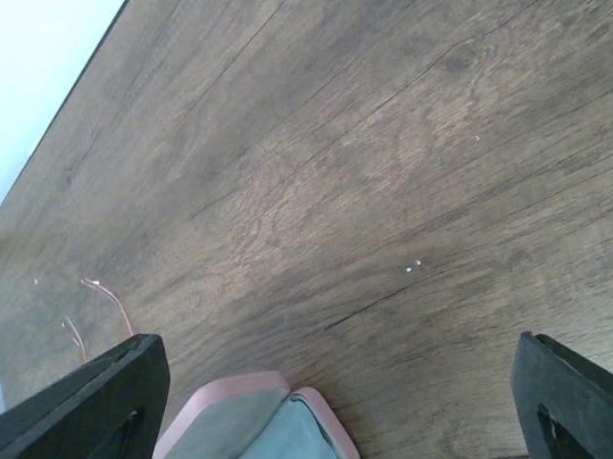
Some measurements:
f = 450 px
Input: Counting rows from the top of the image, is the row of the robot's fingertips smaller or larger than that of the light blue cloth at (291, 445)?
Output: The row number is smaller for the robot's fingertips.
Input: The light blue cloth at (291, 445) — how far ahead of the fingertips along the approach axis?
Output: Roughly 14.5 cm.
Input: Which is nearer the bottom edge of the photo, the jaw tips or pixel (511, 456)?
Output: Pixel (511, 456) is nearer the bottom of the photo than the jaw tips.
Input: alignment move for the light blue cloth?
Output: Adjust 3.4 cm left and 22.8 cm down.
